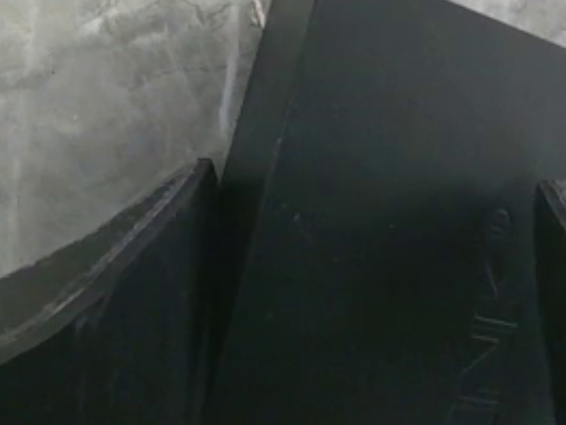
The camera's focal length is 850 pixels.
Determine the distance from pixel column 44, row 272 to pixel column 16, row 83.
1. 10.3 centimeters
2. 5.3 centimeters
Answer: 2
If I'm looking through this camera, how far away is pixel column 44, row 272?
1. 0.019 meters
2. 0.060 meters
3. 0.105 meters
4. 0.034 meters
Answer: 3
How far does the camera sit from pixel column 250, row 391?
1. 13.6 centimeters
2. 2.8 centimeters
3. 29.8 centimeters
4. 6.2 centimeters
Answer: 1
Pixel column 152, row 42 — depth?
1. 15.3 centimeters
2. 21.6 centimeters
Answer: 1
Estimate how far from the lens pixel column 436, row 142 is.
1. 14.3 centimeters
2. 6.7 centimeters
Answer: 1
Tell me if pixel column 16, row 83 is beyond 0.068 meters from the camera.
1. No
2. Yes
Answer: 2
